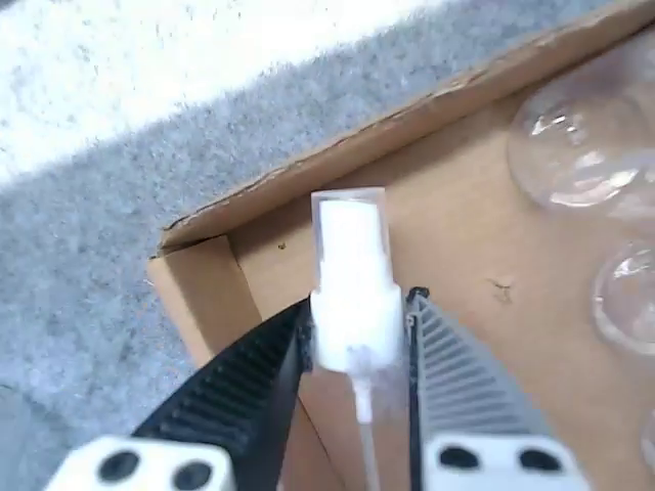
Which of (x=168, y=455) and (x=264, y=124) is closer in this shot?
(x=168, y=455)

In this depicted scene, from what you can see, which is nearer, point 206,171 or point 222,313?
point 222,313

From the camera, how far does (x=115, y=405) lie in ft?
0.554

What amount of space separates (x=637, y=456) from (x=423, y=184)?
0.115 metres

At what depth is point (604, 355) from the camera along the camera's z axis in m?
0.147

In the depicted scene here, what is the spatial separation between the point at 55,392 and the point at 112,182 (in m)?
0.082

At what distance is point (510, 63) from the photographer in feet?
0.324

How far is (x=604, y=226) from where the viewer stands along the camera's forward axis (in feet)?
0.460

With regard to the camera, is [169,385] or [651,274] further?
[169,385]

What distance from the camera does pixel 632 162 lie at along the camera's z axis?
0.443 feet

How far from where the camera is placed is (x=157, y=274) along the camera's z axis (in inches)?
4.55

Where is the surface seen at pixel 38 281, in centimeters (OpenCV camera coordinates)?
(-10.2, 1.3, 16.4)

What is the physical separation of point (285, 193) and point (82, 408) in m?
0.116

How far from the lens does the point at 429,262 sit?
0.147 m

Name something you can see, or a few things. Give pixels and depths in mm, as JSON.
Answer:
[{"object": "cardboard box", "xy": [257, 188], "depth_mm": 109}]

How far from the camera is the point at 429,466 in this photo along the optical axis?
75mm

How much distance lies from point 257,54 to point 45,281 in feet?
0.354

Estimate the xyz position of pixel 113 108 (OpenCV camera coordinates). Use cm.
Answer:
(-7.0, -4.4, 15.1)
